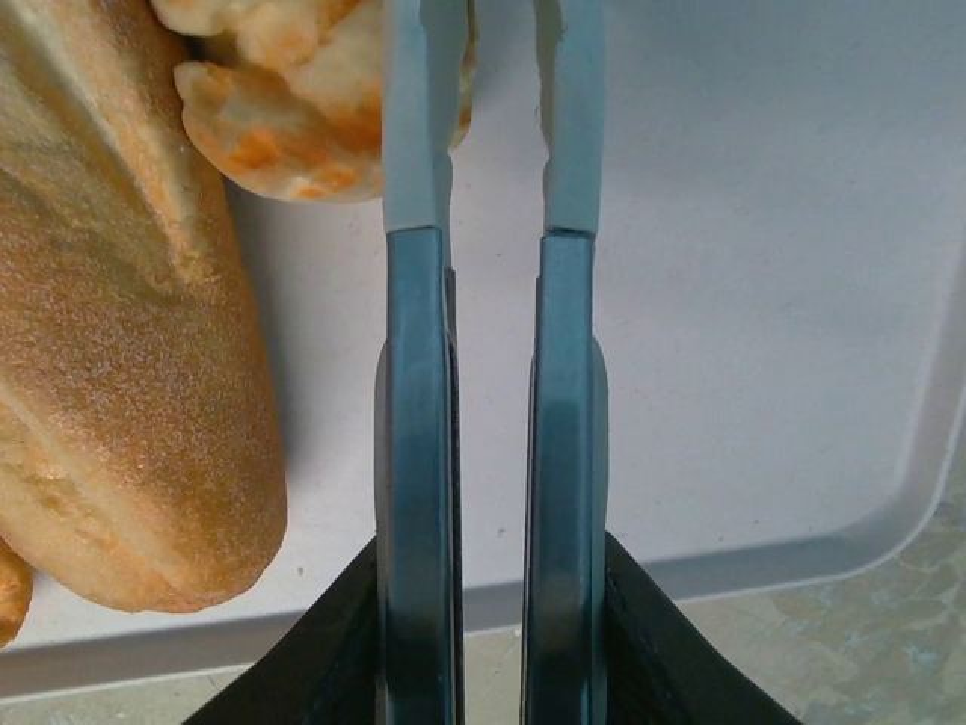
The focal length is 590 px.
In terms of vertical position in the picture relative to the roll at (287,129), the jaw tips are further down.
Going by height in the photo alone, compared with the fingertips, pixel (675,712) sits lower.
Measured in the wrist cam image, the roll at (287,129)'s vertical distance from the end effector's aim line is 6.1 centimeters up.
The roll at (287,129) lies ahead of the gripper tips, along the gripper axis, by 4.3 centimeters.
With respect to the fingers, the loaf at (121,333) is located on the left.
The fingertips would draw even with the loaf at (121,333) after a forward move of 3.1 centimeters.
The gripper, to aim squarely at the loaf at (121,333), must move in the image up.
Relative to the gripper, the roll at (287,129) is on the left.
